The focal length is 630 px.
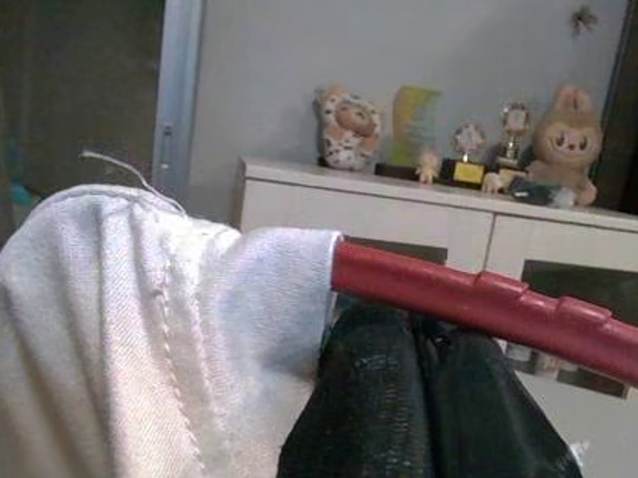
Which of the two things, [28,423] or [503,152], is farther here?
[503,152]

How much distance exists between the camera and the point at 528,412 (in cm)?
6.7

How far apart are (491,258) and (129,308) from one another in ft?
2.868

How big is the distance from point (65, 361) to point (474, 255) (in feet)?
2.828

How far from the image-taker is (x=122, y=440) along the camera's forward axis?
0.084m

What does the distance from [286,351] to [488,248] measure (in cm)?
86.4

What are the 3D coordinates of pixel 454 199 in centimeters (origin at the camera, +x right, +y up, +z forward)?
(19.8, 5.6, 90.6)

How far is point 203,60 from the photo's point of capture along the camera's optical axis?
3.929ft

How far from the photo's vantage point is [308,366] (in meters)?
0.091

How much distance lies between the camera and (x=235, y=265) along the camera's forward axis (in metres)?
0.097

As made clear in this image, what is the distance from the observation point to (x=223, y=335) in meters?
0.093

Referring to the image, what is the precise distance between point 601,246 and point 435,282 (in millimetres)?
945

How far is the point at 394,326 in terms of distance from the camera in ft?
0.278

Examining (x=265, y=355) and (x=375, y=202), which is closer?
(x=265, y=355)

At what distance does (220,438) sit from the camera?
8.4 cm

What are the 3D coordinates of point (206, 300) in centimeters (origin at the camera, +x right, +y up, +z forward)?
(-1.7, -1.0, 9.5)

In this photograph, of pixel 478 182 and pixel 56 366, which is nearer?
pixel 56 366

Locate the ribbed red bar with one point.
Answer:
(580, 337)
